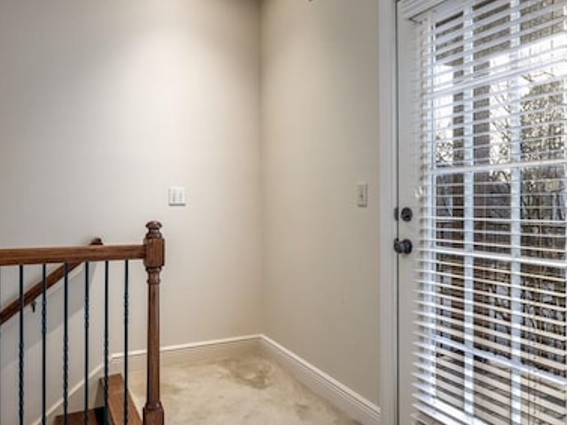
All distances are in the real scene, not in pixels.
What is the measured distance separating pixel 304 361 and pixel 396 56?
1773mm

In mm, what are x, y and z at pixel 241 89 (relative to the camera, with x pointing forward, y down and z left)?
(3162, -874, 306)

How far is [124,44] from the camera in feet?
9.02

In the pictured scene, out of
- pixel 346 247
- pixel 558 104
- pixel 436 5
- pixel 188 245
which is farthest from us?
pixel 188 245

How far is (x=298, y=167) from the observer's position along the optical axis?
281 centimetres

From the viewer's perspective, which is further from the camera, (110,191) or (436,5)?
(110,191)

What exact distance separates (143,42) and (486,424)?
2679 millimetres

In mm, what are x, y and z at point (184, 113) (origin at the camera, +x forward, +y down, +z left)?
(2966, -666, 672)

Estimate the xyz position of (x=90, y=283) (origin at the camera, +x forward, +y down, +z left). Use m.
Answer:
(2.69, 0.43, 1.18)

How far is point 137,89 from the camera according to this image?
281 cm

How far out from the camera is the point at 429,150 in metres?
1.91

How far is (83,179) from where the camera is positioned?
2.67m

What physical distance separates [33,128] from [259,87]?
152cm

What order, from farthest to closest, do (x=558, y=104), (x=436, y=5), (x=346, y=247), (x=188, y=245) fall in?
1. (x=188, y=245)
2. (x=346, y=247)
3. (x=436, y=5)
4. (x=558, y=104)

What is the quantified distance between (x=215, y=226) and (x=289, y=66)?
45.7 inches

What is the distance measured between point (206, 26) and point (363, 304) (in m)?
2.07

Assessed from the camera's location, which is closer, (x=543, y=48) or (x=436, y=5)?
(x=543, y=48)

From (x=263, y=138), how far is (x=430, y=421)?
6.59 ft

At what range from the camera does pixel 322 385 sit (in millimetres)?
2572

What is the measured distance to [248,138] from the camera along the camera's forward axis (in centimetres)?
321

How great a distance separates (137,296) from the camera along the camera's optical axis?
2.86m

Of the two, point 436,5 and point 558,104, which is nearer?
point 558,104

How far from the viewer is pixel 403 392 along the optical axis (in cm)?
206
